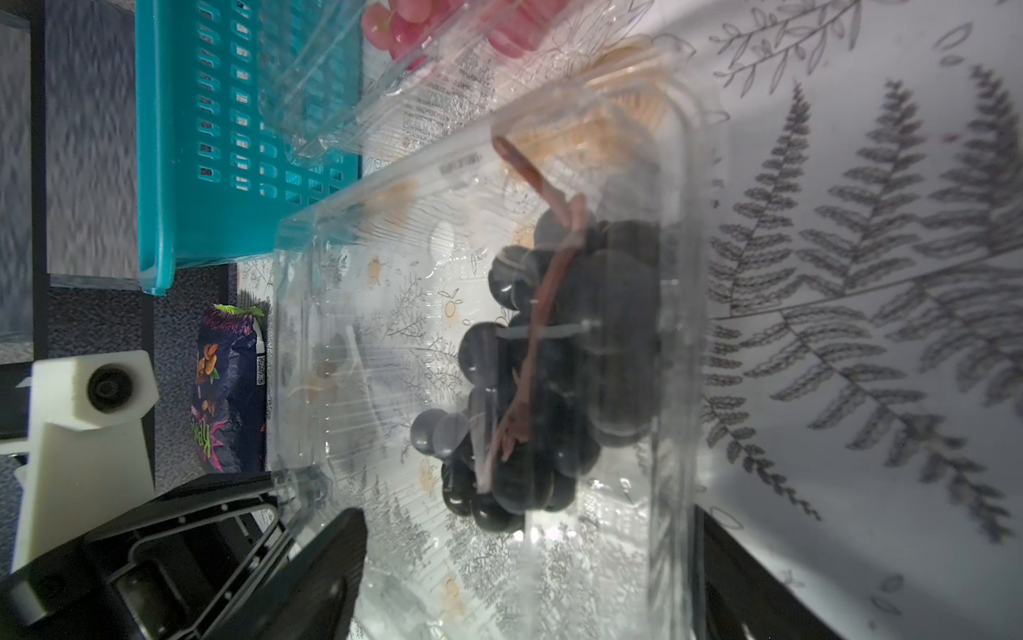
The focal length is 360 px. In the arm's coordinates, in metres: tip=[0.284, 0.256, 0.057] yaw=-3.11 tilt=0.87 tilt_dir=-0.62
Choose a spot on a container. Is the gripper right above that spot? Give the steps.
Container: pixel (385, 261)
Going straight down, the gripper lands at: (607, 475)
Error right in the image ≈ -0.160 m
Error up in the image ≈ 0.091 m
Image right, in the arm's axes = (cos(yaw), sin(yaw)) = (cos(-3.11), sin(-3.11)) = (-1.000, -0.032)
Image up, in the arm's axes = (-sin(yaw), cos(yaw)) = (0.032, -1.000)
Move = error right × image right + error up × image up = -0.160 × (-1.000, -0.032) + 0.091 × (0.032, -1.000) = (0.163, -0.086) m
Goal = tip + move = (0.284, 0.256) + (0.163, -0.086) = (0.447, 0.170) m
Length of the move = √(0.163² + (-0.086)²) = 0.184 m
Lined up (within 0.02 m)? 0.184 ≥ 0.02, so no
